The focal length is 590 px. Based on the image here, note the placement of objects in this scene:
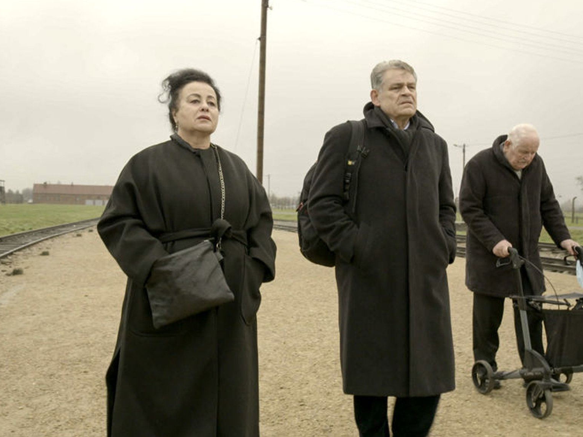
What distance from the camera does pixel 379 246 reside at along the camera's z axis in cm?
292

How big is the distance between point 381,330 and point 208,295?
92cm

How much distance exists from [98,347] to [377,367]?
13.5ft

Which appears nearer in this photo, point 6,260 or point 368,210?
point 368,210

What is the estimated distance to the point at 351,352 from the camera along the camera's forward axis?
2.95 meters

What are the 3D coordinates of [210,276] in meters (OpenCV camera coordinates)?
(-0.35, 0.25, 2.56)

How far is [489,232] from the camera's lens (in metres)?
4.30

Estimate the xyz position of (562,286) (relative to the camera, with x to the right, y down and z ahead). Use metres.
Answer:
(4.89, 1.22, 10.52)

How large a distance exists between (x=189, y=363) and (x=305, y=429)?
1.60 metres

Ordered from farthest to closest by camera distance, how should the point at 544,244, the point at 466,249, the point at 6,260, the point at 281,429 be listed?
1. the point at 544,244
2. the point at 6,260
3. the point at 466,249
4. the point at 281,429

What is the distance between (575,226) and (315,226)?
3692 cm

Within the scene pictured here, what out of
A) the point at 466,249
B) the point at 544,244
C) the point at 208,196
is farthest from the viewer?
the point at 544,244

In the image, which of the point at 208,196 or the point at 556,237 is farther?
the point at 556,237

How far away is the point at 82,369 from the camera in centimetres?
539

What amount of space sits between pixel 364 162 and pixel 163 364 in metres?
1.39

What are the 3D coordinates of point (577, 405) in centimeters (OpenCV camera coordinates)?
(211, 138, 429)

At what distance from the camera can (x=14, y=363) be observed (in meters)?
5.61

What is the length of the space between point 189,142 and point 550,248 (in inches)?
686

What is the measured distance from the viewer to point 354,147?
3062 millimetres

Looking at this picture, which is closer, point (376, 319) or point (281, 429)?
point (376, 319)

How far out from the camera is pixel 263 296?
378 inches

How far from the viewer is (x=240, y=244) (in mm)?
2888

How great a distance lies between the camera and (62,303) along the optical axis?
349 inches
